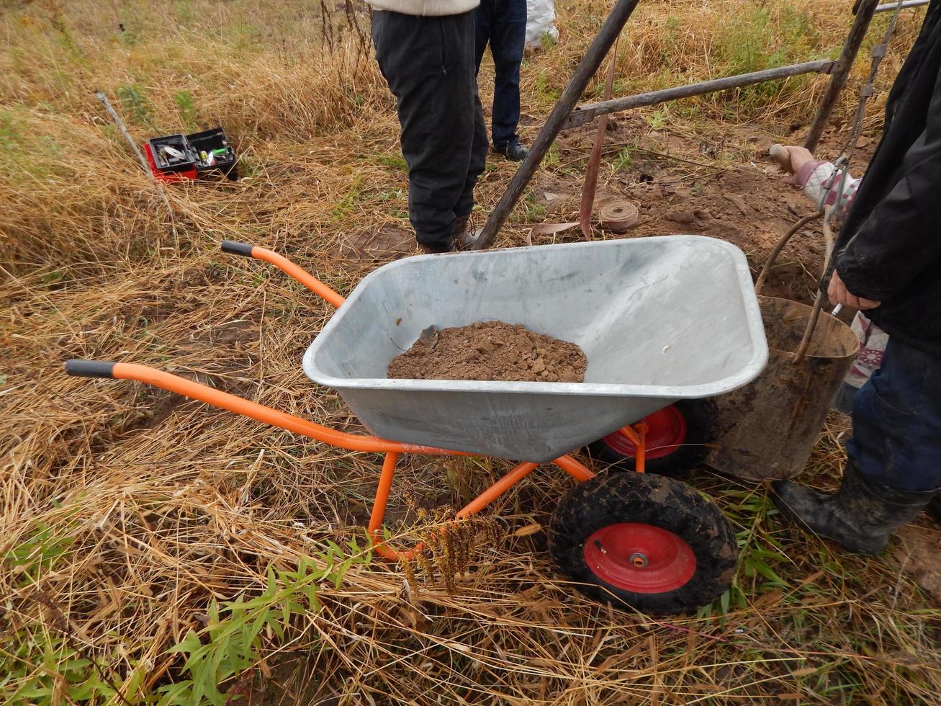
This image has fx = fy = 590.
Prompt: What's the difference between how far the metal pipe at (693, 89) is and how far the muddy rubber boot at (851, 509) is from the camera?
Response: 0.45 metres.

Prompt: Need depth of point (8, 212) from the camera.
Response: 2.19 metres.

Prompt: Given 2 metres, is the pile of brown soil at (490, 355) nearer the camera than that?
Response: Yep.

Prompt: how far away is the metal bucket at (783, 396) from the camera in this shot
Response: 1.25 metres.

Prompt: Depth estimate for point (782, 502), please.
Response: 1.40 metres.

Prompt: So is point (3, 550) further from the camera than 0.64 metres, would you say?
Response: Yep.

